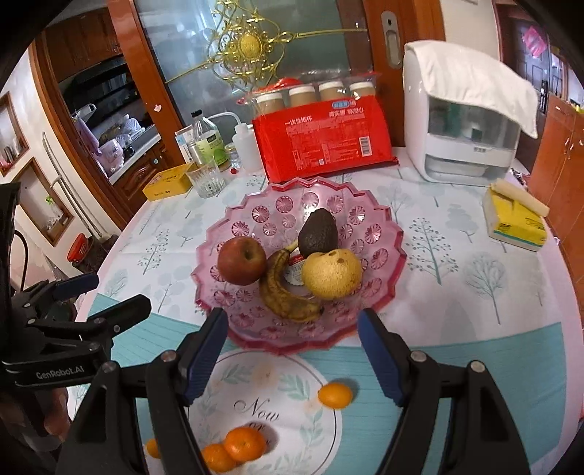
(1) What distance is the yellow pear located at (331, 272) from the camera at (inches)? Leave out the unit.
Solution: 9.2
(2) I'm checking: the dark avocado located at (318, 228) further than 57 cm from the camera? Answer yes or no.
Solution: No.
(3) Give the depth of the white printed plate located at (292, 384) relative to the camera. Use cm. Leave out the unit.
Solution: 23.1
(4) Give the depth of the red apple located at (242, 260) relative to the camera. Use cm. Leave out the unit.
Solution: 26.9
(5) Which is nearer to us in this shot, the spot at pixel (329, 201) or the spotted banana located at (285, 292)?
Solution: spotted banana located at (285, 292)
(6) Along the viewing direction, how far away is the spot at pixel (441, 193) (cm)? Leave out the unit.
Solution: 36.8
